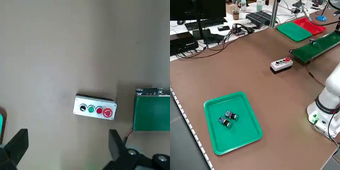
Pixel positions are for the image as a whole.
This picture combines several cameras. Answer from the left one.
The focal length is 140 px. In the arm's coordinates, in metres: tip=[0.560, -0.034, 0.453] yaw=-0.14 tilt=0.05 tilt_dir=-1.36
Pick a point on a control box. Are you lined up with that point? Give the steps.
Control box: pixel (94, 108)
Spot straight below the gripper: (74, 80)
Gap right in the image ≈ 0.080 m
Gap up in the image ≈ -0.104 m
Image right, in the arm's axes = (cos(yaw), sin(yaw)) = (cos(-0.14), sin(-0.14)) = (0.990, -0.140)
Image up, in the arm's axes = (-sin(yaw), cos(yaw)) = (0.140, 0.990)
Move = gap right · image right + gap up · image up = 0.080 · (0.990, -0.140) + (-0.104) · (0.140, 0.990) = (0.065, -0.114) m
New position = tip + move = (0.560, -0.034) + (0.065, -0.114) = (0.625, -0.148) m
Distance to move = √(0.065² + (-0.114)²) = 0.131 m
Lined up (within 0.02 m)? 0.131 ≥ 0.02, so no
